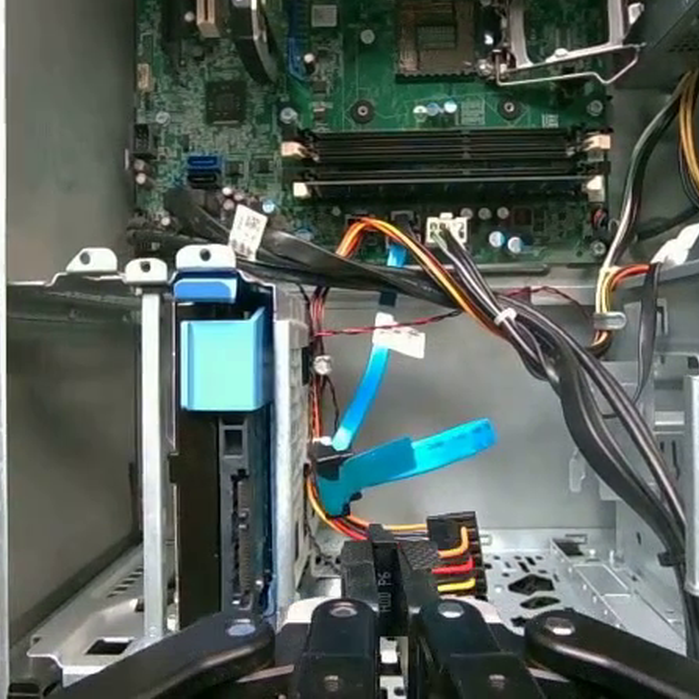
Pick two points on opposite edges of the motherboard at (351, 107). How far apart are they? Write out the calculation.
Physical size: about 24.2 cm
Edge pixels: (136, 107), (605, 107)
Size in pixels = 605 - 136 = 469 px
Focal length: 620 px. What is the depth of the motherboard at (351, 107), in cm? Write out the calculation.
Depth = focal length * physical size / size in pixels = 620 * 24.2 / 469 = 32.0 cm
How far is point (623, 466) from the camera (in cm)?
20.7
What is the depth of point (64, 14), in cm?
25.2
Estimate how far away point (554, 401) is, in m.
0.331
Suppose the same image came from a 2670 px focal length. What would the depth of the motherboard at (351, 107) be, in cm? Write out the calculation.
Depth = focal length * physical size / size in pixels = 2670 * 24.2 / 469 = 137.8 cm
